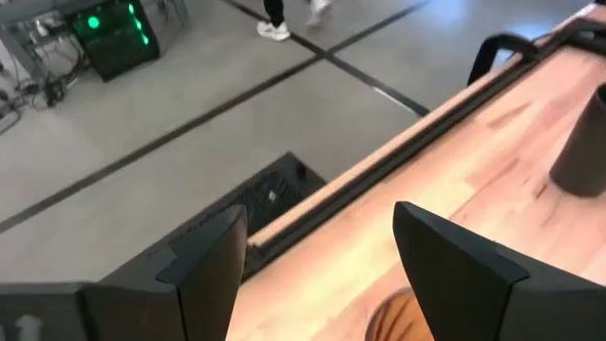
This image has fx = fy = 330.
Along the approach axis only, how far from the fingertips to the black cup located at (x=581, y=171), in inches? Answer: 10.7
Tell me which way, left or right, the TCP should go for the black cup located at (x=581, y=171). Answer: right
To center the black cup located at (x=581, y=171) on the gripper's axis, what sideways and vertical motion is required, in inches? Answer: right by 13.5 / down by 3.6
